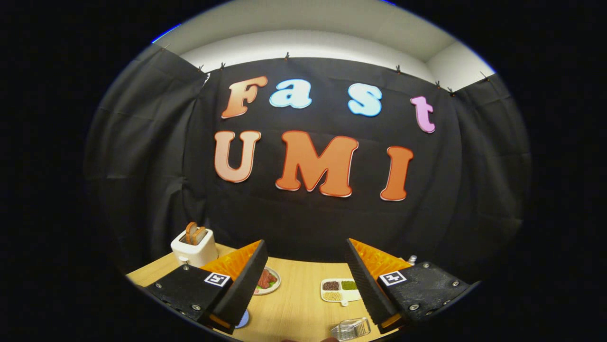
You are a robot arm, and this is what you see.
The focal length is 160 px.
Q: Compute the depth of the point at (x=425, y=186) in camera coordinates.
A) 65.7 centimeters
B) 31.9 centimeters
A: A
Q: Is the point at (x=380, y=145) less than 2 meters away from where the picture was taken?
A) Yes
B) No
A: A
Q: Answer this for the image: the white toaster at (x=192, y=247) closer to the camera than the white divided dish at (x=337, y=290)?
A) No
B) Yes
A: B
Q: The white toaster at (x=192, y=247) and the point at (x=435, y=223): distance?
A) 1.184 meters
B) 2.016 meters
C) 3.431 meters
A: A
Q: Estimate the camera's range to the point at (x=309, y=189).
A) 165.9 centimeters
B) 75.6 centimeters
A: B
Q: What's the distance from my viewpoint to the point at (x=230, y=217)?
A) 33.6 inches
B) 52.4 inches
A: A
